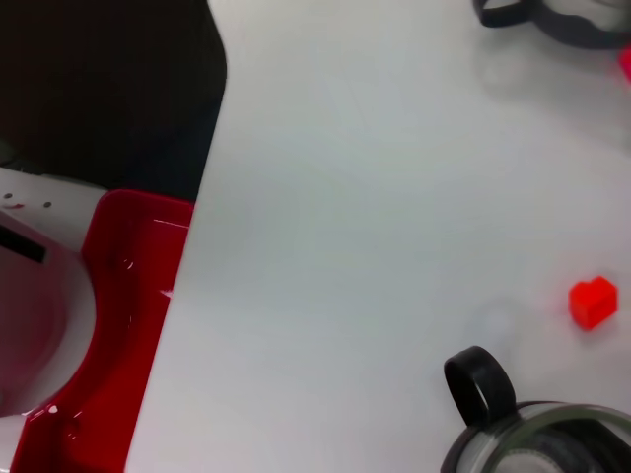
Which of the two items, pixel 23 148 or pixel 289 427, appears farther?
pixel 23 148

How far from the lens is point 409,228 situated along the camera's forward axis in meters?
0.268

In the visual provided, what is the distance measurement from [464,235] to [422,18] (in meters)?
0.111

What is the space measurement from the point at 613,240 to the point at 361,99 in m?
0.130

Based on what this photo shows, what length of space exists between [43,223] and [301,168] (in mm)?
636

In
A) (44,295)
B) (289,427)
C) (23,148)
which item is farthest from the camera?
(23,148)

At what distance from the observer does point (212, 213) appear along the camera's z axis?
0.273 meters

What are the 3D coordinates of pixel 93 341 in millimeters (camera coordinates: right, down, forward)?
(-266, 119, 702)

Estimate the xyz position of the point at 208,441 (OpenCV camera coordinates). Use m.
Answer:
(-0.047, 0.084, 0.249)

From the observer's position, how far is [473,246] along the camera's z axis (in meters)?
0.265

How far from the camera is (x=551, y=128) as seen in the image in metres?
0.277

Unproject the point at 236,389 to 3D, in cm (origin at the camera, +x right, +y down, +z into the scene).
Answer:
(-3.6, 6.4, 25.4)

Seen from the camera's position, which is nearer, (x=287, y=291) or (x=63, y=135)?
(x=287, y=291)

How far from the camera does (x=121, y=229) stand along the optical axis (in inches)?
31.00

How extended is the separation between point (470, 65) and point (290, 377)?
0.552 ft

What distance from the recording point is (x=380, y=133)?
0.280 m

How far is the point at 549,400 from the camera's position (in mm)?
248

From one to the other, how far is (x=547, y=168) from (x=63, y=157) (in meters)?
0.775

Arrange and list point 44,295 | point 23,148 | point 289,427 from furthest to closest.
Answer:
point 23,148 → point 44,295 → point 289,427

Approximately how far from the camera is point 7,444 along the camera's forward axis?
680 millimetres

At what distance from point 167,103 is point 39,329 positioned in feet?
1.256

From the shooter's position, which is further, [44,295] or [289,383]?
[44,295]

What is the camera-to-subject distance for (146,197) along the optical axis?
0.772m
